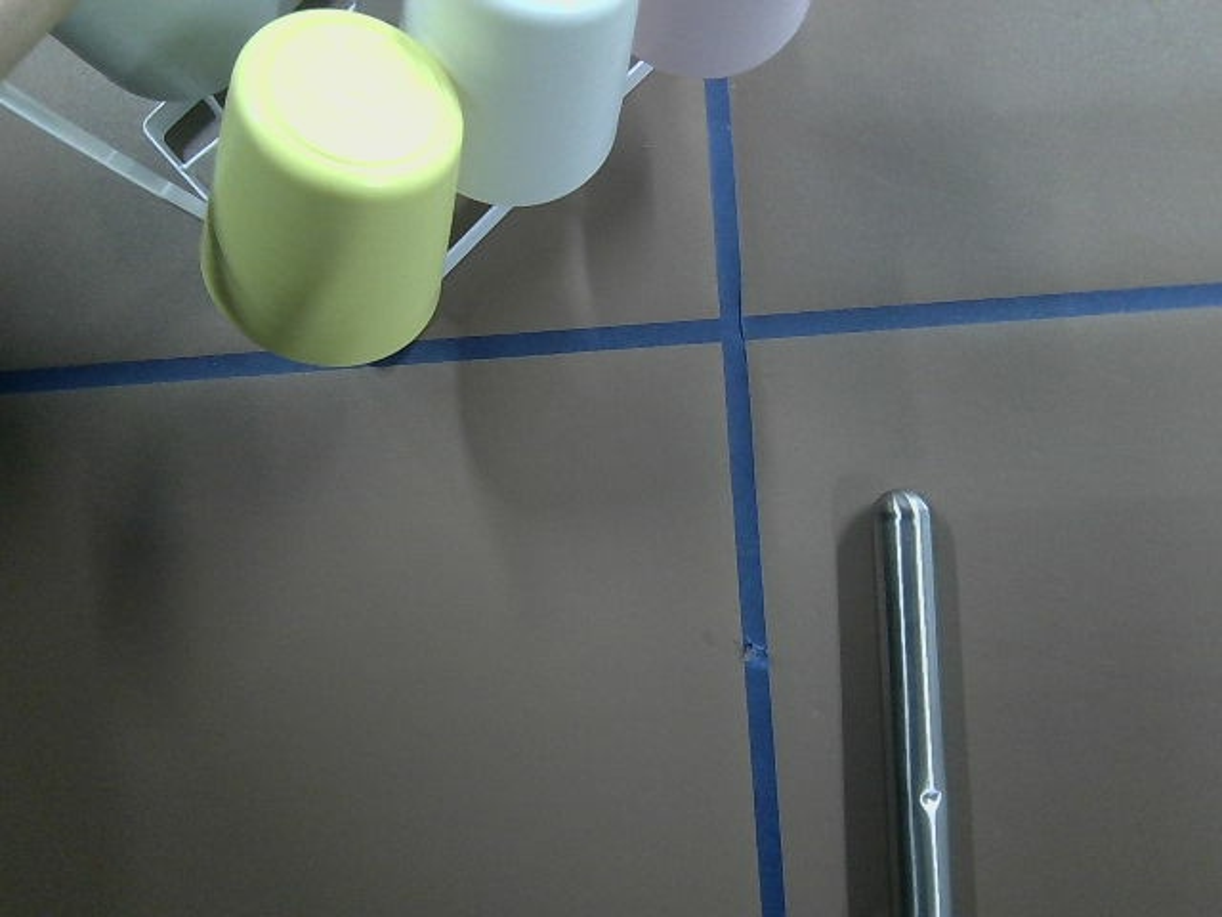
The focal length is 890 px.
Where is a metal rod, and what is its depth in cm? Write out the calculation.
Pixel: (902, 524)
Edges: (891, 705), (939, 703)
Apparent span = √((939 − 891)² + (705 − 703)²) = 48 px
True span ≈ 1.8 cm
Distance = focal length × true span / apparent span = 890 × 1.8 / 48 = 33.4 cm
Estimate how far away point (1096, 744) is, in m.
0.360
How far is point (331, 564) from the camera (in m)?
0.371
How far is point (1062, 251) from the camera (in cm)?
36.2
